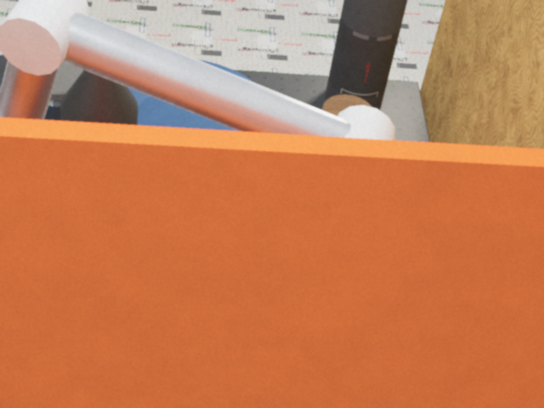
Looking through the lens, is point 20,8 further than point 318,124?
No

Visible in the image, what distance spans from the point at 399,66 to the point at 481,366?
69.92 inches

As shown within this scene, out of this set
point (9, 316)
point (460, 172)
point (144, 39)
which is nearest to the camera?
point (460, 172)

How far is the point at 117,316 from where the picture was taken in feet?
3.119

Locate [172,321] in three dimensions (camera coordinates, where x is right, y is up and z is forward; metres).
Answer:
(-0.087, -0.103, 0.959)

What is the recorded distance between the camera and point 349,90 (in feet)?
5.259

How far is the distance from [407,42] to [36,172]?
208.6 centimetres

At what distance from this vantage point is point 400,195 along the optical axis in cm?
85.4

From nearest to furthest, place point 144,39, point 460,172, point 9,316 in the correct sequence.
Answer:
point 460,172, point 9,316, point 144,39

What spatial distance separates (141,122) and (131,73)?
574mm

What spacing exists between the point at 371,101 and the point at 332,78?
6.6 cm

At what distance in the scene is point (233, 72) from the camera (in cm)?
165.5

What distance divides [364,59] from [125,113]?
0.455m

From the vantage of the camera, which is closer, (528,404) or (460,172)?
(460,172)

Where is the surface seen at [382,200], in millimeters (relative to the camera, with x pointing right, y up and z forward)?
(86, 3, 856)

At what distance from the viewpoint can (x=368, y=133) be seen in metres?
1.047

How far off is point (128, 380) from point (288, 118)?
28.8 cm

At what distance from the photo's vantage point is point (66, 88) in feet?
4.649

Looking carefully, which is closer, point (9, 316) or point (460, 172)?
point (460, 172)

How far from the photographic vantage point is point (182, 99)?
1016mm

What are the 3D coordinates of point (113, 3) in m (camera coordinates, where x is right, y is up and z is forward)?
(-0.402, 0.508, 2.770)

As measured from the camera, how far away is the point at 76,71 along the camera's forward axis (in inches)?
56.78

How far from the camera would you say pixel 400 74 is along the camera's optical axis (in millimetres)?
2708
